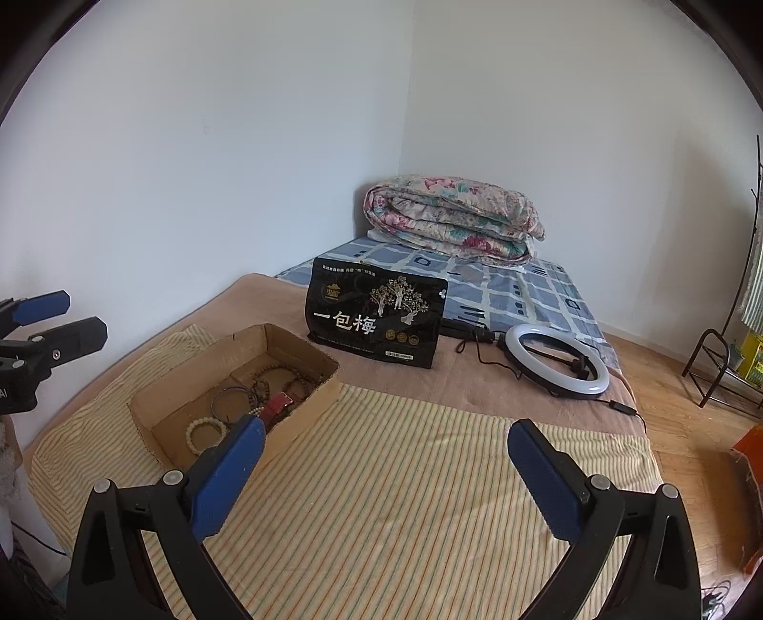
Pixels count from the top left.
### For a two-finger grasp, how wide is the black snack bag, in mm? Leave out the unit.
154

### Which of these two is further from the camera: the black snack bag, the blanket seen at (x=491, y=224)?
blanket

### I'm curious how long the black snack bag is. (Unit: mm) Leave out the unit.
234

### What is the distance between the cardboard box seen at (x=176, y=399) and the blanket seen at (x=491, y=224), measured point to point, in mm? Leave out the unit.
1139

